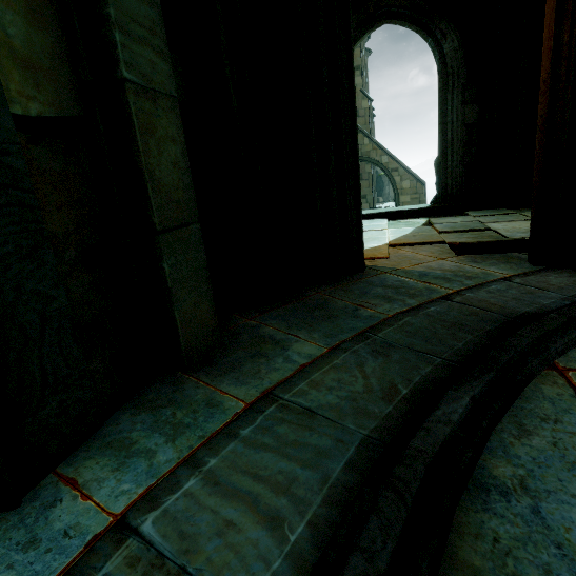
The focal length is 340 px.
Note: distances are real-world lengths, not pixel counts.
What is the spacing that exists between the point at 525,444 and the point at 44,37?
2772 mm

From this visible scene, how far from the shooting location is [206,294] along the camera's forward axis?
247 cm

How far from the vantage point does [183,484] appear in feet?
4.50

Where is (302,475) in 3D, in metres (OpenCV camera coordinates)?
(0.06, 0.73, 1.35)

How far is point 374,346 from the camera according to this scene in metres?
2.24

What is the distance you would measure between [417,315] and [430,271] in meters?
1.27

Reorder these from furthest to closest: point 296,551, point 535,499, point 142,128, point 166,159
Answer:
point 166,159 > point 142,128 > point 535,499 > point 296,551

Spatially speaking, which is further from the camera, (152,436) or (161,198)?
(161,198)

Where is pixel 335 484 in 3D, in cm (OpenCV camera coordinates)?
(18, 73, 129)

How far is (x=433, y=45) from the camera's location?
7747mm

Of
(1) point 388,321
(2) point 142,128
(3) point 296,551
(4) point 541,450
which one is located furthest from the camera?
(1) point 388,321

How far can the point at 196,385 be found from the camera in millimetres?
2046

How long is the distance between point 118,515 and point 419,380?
4.88 feet

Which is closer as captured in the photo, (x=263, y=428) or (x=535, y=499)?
(x=535, y=499)

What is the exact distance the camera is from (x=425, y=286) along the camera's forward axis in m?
3.23

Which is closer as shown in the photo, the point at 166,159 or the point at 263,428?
the point at 263,428

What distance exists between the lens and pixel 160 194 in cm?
198

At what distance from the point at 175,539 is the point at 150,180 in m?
1.67

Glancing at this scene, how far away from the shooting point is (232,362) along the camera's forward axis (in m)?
2.26

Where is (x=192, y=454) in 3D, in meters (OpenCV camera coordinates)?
(-0.42, 0.73, 1.52)

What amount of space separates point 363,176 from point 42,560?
32420 mm

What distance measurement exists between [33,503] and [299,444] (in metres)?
1.08

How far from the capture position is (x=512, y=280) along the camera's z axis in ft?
10.3
